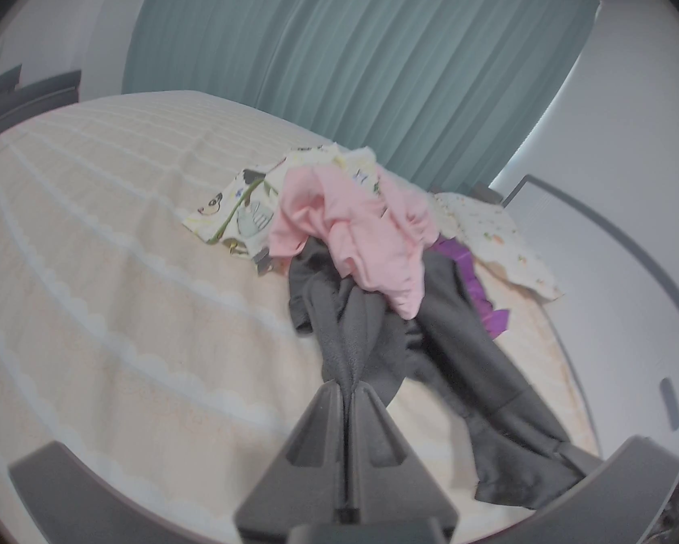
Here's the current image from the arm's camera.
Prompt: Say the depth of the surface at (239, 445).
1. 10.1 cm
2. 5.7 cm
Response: 1. 10.1 cm

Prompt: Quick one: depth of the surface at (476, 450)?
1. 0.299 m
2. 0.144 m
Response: 2. 0.144 m

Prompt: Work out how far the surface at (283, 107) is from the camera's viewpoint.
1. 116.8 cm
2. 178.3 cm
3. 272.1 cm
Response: 1. 116.8 cm

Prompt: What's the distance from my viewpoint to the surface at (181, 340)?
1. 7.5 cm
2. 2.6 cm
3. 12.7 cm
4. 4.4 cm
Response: 3. 12.7 cm

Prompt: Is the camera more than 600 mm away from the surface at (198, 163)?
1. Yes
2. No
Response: 2. No

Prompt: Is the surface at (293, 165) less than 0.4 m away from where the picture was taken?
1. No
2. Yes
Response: 2. Yes

